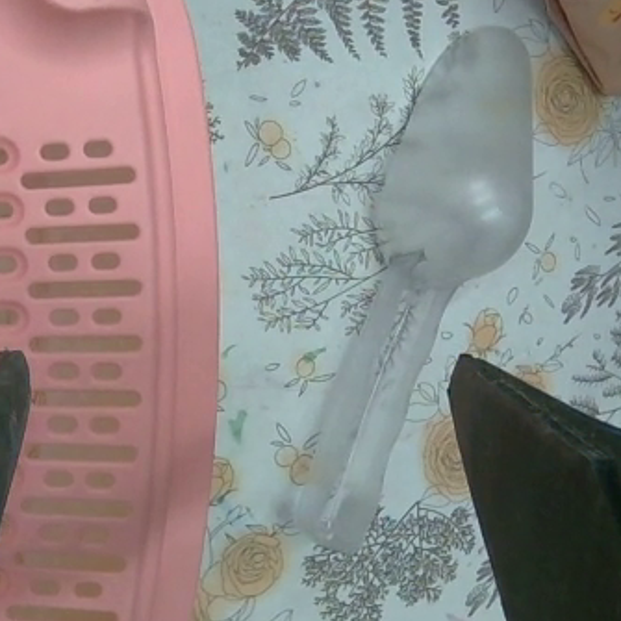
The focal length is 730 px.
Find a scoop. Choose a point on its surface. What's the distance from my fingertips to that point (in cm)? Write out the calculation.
Where the fingertips would meet: pixel (240, 374), depth ~ 14.9 cm
Scoop: pixel (456, 195), depth ~ 27.8 cm
Ahead = object depth - fingertip depth = 27.8 - 14.9 = 12.9 cm
Right of the fingertips ~ 8.2 cm
Down from the fingertips ~ -5.3 cm
Straight-line distance = sqrt(ahead**2 + right**2 + down**2) = sqrt(12.9**2 + 8.2**2 + (-5.3)**2) = 16.2 cm
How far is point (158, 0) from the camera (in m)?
0.18
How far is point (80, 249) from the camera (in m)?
0.17
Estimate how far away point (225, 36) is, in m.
0.28
